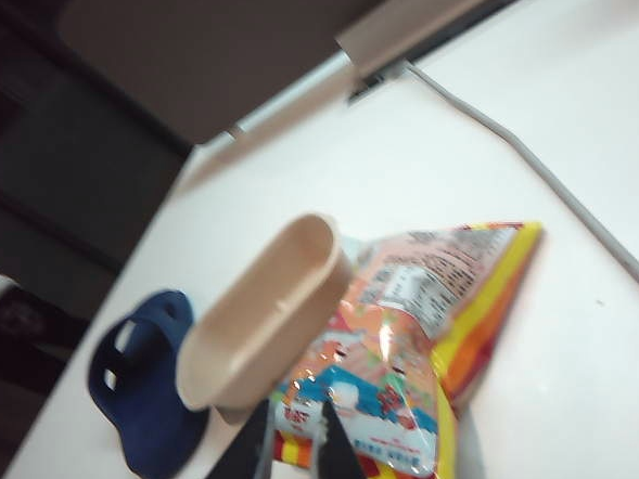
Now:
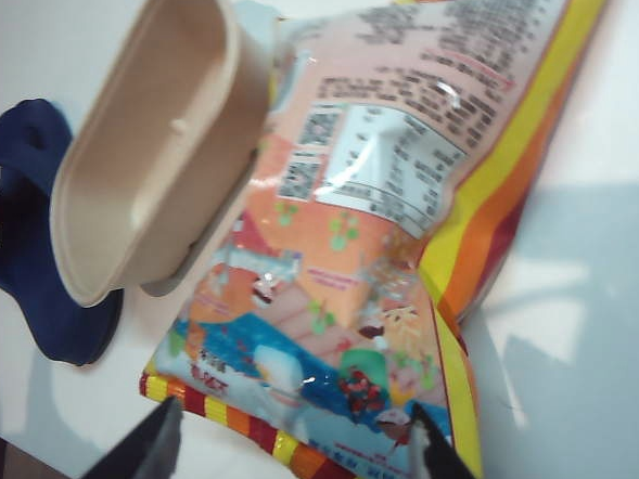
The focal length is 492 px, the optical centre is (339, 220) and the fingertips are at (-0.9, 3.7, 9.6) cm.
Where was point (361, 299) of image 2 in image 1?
[394, 350]
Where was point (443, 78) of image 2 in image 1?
[446, 259]
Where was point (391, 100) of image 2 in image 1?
[419, 264]
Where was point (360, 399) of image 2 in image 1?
[388, 403]
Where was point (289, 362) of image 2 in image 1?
[351, 388]
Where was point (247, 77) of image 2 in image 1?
[340, 267]
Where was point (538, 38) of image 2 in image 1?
[497, 249]
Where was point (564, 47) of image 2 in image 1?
[514, 257]
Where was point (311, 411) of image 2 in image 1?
[359, 418]
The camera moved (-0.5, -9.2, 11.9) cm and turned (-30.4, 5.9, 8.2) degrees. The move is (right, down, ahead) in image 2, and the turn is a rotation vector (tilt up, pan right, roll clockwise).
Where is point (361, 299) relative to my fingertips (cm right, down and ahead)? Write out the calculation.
Same point in image 1: (394, 350)
Lens distortion: small
Corrected for the turn = (394, 350) rotated by (30.4, -5.9, -8.2) degrees = (341, 78)
Parallax in y = 78 - 299 = -221 px
Pixels from centre = 78 - 220 = -142 px
Depth = (focal length * move down - pixels from centre * move ahead) / parallax = (492 * (-9.2) - (-142) * 11.9) / (-221) = (-4526.4 - (-1689.8)) / (-221) = -2836.6 / (-221) = 12.8 cm
Right of the camera = (x - centre x) * depth / focal length = (361 - 339) * 12.8 / 492 = 0.6 cm
Down from the camera = (y - centre y) * depth / focal length = (299 - 220) * 12.8 / 492 = 2.1 cm
From the fingertips = (right, down, depth) - fingertips = (0.6, 2.1, 12.8) - (-0.9, 3.7, 9.6) = (1.5, -1.6, 3.2) cm
Between the fingers? no
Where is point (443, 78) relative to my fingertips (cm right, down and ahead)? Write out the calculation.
Same point in image 1: (446, 259)
Lens distortion: small
Corrected for the turn = (446, 259) rotated by (30.4, -5.9, -8.2) degrees = (387, -30)
Parallax in y = -30 - 78 = -108 px
Pixels from centre = -30 - 220 = -250 px
Depth = (focal length * move down - pixels from centre * move ahead) / parallax = (492 * (-9.2) - (-250) * 11.9) / (-108) = (-4526.4 - (-2975)) / (-108) = -1551.4 / (-108) = 14.4 cm
Right of the camera = (x - centre x) * depth / focal length = (443 - 339) * 14.4 / 492 = 3.0 cm
Down from the camera = (y - centre y) * depth / focal length = (78 - 220) * 14.4 / 492 = -4.2 cm
From the fingertips = (right, down, depth) - fingertips = (3.0, -4.2, 14.4) - (-0.9, 3.7, 9.6) = (3.9, -7.9, 4.8) cm
Between the fingers? no
